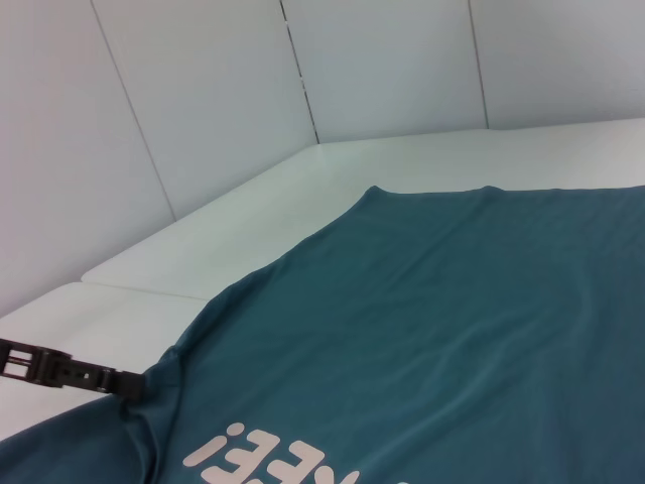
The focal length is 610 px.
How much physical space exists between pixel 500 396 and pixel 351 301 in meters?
0.216

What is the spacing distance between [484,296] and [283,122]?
0.779m

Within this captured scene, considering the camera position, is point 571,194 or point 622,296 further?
point 571,194

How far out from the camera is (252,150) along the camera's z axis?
1178 millimetres

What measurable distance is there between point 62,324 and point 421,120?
0.687 meters

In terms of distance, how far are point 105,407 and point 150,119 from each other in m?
0.604

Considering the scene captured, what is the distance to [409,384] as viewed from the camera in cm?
45.8

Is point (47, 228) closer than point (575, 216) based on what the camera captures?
No

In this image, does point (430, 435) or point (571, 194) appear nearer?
point (430, 435)

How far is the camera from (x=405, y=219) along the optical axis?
76.1 centimetres

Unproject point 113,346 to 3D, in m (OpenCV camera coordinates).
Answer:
(-0.234, 0.111, 0.668)

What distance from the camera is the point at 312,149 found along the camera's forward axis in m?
1.264

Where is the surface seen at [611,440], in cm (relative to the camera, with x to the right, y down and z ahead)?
(16.3, 11.3, 35.5)

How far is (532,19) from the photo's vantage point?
91.4cm

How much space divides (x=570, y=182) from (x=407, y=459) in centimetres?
46.4

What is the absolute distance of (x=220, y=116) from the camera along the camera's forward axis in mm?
1115

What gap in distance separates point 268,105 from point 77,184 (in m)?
0.408

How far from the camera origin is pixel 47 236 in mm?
920

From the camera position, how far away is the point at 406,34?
41.46 inches

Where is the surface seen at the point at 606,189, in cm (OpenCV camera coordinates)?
(30.6, -6.1, 68.0)

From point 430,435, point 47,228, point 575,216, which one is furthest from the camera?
point 47,228

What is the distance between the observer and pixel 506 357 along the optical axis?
17.84 inches

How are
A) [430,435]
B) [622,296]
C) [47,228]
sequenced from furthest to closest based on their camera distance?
[47,228]
[622,296]
[430,435]
